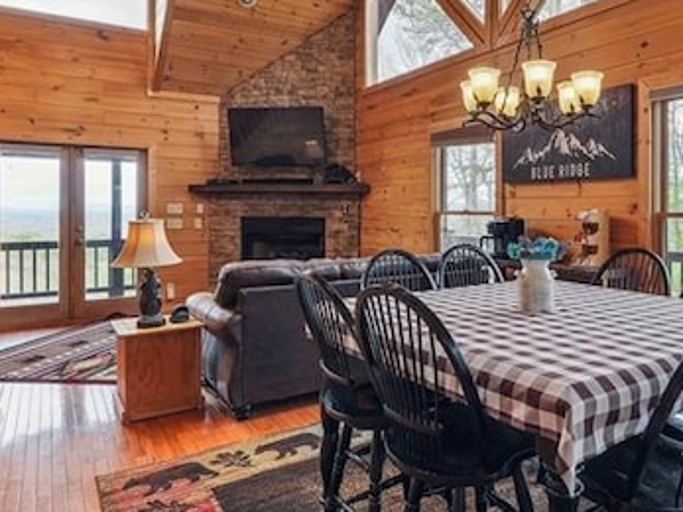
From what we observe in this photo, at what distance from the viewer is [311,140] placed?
715 centimetres

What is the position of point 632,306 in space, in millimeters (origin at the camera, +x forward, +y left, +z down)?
(2278, -1221, 215)

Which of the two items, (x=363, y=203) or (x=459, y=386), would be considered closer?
(x=459, y=386)

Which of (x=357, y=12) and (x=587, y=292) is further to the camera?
(x=357, y=12)

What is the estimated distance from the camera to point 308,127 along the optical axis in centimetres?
716

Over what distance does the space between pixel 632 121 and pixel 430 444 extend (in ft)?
9.54

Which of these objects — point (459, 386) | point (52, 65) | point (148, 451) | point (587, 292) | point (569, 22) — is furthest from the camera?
point (52, 65)

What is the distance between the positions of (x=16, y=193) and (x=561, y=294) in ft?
19.9

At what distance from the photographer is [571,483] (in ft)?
4.40

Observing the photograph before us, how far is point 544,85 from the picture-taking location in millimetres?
2708

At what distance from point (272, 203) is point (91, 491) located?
4688 mm

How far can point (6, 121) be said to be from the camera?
6.60m

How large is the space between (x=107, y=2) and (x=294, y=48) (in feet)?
6.66

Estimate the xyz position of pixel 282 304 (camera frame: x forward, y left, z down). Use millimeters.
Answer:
(3750, 334, 288)

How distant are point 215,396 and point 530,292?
260cm

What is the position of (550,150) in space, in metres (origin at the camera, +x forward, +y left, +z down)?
(4.37, -1.66, -0.84)

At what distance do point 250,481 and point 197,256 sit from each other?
4.72 metres

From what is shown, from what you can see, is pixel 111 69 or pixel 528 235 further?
pixel 111 69

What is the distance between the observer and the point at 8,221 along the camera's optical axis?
22.3 feet

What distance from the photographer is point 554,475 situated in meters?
1.40

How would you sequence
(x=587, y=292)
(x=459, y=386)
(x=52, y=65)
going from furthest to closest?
(x=52, y=65) → (x=587, y=292) → (x=459, y=386)

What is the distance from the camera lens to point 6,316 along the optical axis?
681 cm

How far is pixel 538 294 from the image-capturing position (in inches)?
87.1
